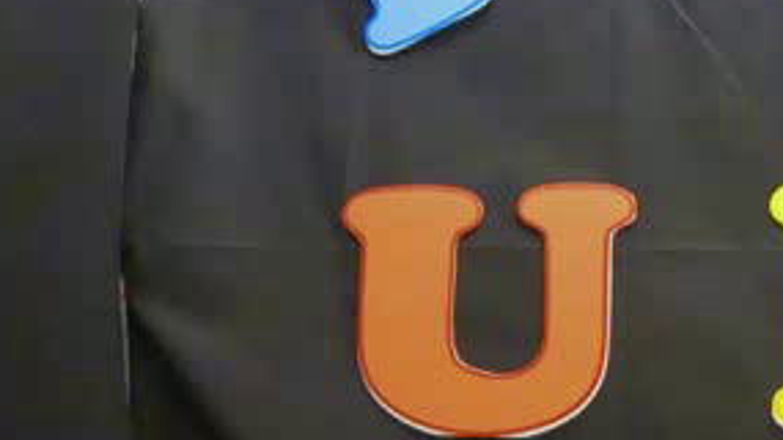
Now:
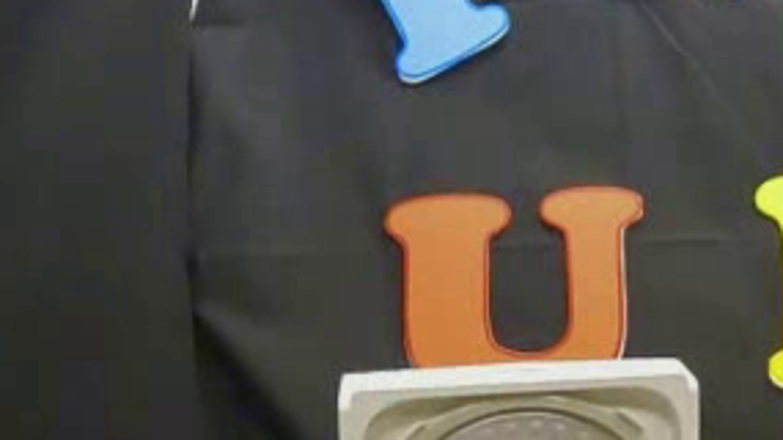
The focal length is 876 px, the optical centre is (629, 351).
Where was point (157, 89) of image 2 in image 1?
[101, 61]
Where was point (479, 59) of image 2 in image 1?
[458, 29]
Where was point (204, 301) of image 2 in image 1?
[141, 296]
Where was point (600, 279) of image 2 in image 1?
[583, 290]
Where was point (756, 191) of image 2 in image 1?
[772, 195]
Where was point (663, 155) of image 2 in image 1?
[665, 148]
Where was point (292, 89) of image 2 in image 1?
[250, 60]
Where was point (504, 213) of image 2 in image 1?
[477, 209]
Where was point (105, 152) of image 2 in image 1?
[35, 133]
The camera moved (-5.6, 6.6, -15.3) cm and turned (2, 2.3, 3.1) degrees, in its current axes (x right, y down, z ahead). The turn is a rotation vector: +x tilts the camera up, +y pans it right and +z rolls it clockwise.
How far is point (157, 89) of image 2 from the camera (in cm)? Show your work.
Same point in image 1: (101, 61)
Lens distortion: too large to triangulate
Depth by eye ≈ 98.2 cm
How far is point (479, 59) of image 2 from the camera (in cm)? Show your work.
Same point in image 1: (458, 29)
Lens distortion: too large to triangulate
Depth by eye ≈ 110.1 cm
